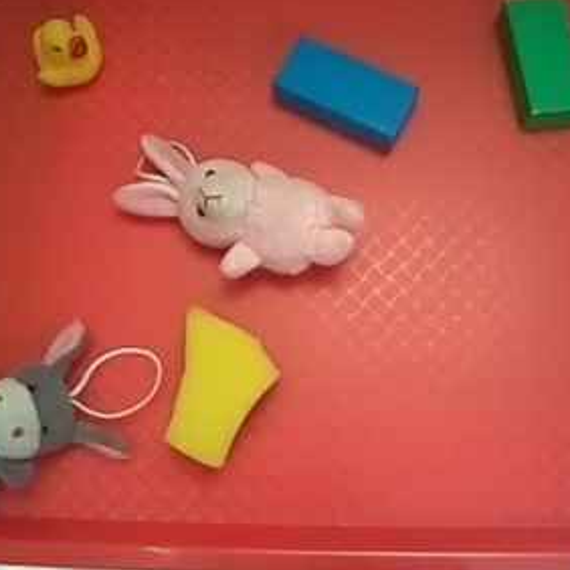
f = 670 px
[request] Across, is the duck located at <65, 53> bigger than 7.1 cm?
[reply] no
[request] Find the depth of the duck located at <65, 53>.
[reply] 29.2 cm
